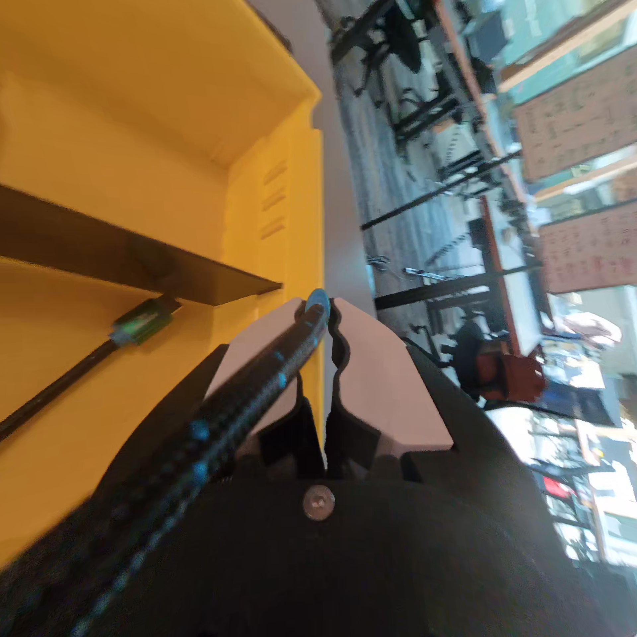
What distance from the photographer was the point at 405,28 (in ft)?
6.297

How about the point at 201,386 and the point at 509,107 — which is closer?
the point at 201,386

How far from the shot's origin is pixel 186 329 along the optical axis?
0.193 metres

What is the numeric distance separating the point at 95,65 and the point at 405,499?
10.81 inches

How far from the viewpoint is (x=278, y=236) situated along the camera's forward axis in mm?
181

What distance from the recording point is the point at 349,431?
70mm

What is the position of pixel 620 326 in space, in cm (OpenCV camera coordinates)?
(489.3, 13.7, 432.8)

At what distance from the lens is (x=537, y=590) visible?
0.132ft

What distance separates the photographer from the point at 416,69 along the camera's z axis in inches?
81.99

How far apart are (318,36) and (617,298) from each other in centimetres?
622.4

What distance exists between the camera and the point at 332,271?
0.340 m

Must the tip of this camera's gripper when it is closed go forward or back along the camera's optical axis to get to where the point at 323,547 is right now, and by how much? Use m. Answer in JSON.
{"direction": "back", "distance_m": 0.100}

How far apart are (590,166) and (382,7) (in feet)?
16.391

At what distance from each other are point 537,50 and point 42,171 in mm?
4776

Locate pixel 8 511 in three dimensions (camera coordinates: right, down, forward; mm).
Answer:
(-144, 90, 124)

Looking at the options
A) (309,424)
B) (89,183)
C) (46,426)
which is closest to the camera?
(309,424)

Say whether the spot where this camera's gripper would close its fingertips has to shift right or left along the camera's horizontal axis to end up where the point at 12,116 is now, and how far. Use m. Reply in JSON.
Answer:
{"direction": "left", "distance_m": 0.169}

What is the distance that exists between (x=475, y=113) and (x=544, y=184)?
349.2 centimetres

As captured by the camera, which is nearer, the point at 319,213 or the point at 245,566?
the point at 245,566

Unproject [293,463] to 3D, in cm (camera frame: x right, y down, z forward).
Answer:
(-0.9, 5.4, 9.9)

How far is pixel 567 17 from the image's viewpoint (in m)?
3.452

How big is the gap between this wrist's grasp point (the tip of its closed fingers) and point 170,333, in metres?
0.111

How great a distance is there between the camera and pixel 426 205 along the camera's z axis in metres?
3.031

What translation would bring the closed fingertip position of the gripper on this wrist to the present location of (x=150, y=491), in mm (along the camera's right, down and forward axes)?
(-29, 38, -99)

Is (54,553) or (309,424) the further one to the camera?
(309,424)

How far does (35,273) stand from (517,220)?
5.495 meters

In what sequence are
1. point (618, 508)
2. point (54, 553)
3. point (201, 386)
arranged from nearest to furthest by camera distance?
point (54, 553)
point (201, 386)
point (618, 508)
